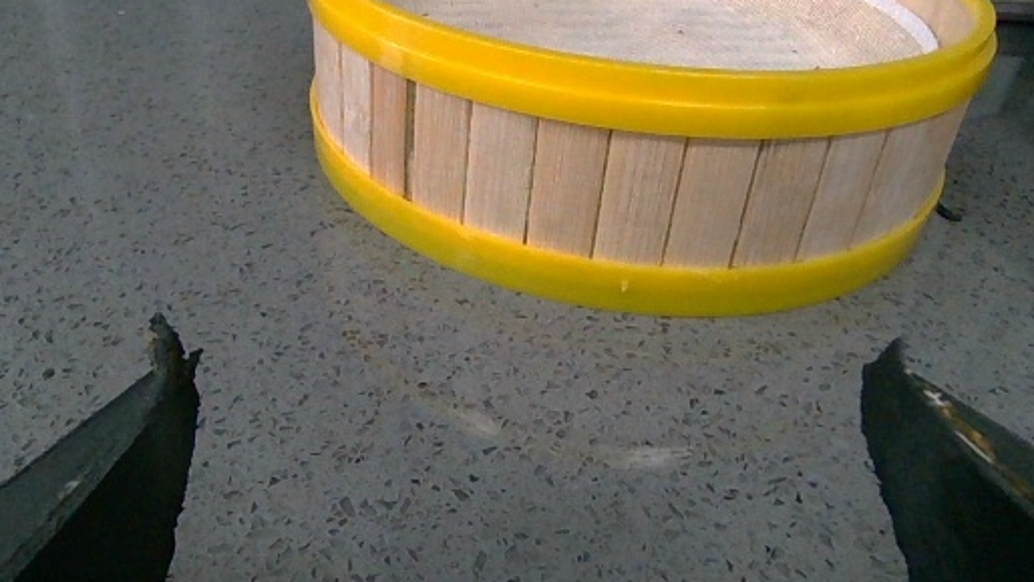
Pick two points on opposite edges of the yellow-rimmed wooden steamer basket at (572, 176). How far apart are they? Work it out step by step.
Real size ~ 18.0 cm
Edge pixels: (317, 63), (952, 137)
Apparent size = sqrt((952 - 317)**2 + (137 - 63)**2) = 639 px
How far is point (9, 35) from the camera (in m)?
0.363
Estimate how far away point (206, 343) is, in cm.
19.6
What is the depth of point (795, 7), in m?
0.338
